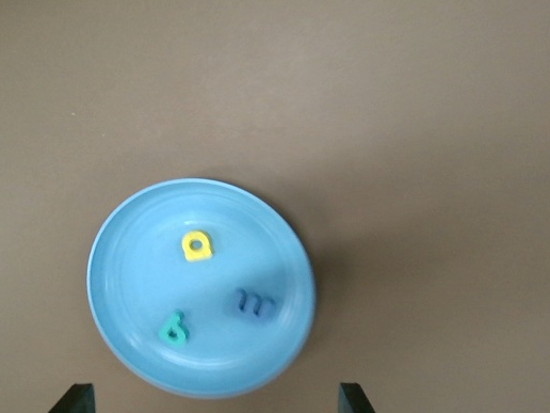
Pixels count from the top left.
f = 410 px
How much lateral travel brings the tool tip in line with the blue plate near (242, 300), in millimetres?

right 8 millimetres

How far forward is the blue plate, measured from the fingertips along where the gripper points?
(1) 203 millimetres
(2) 387 millimetres

1

